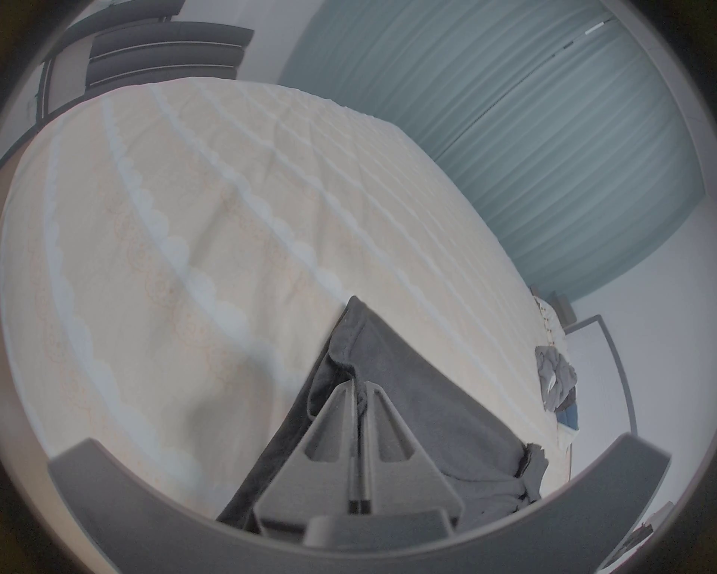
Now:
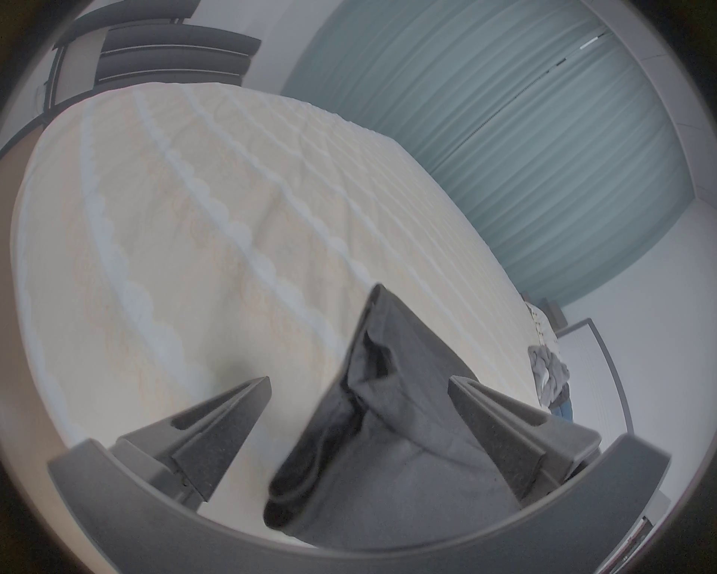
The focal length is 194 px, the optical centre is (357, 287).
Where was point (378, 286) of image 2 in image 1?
[351, 299]
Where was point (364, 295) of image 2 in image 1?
[331, 312]
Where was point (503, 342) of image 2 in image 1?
[508, 347]
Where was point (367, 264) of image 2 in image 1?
[340, 272]
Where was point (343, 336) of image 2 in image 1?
[297, 368]
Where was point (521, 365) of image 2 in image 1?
[527, 370]
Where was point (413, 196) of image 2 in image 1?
[412, 185]
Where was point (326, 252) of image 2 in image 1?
[286, 261]
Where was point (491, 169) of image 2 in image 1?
[499, 156]
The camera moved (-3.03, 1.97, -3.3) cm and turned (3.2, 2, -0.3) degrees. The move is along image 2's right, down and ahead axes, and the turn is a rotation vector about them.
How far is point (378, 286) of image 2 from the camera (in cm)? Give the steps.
Same point in image 1: (351, 299)
Lens distortion: small
Corrected for the turn = (351, 299) rotated by (-3.2, -2, 0.3) degrees = (344, 310)
Parallax in x = 344 - 378 = -34 px
Pixels from centre = 344 - 357 = -13 px
Depth = (focal length * move right - pixels from centre * move ahead) / parallax = (194 * (-3.03) - (-13) * (-3.3)) / (-34) = (-587.82 - 42.9) / (-34) = -630.72 / (-34) = 18.6 cm
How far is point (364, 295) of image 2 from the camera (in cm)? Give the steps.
Same point in image 1: (331, 312)
Lens distortion: small
Corrected for the turn = (331, 312) rotated by (-3.2, -2, 0.3) degrees = (324, 323)
Parallax in x = 324 - 364 = -40 px
Pixels from centre = 324 - 357 = -33 px
Depth = (focal length * move right - pixels from centre * move ahead) / parallax = (194 * (-3.03) - (-33) * (-3.3)) / (-40) = (-587.82 - 108.9) / (-40) = -696.72 / (-40) = 17.4 cm
